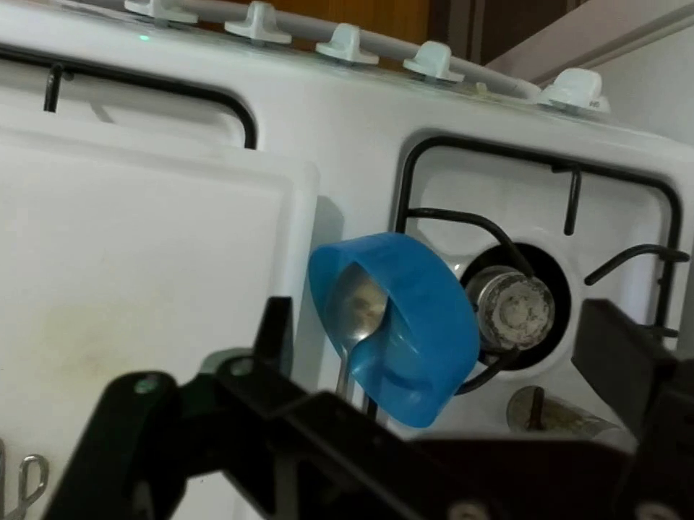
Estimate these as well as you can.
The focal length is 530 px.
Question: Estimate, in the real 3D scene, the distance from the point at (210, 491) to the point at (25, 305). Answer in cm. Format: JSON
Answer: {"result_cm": 14.7}

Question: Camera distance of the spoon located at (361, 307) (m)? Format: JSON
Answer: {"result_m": 0.342}

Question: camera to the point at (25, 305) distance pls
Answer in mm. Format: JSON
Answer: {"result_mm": 280}

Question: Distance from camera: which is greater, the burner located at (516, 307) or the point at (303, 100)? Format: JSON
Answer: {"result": "burner located at (516, 307)"}

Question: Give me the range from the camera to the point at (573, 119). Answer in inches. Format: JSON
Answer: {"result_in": 16.9}

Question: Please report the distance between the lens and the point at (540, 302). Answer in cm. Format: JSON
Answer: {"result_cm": 40.5}

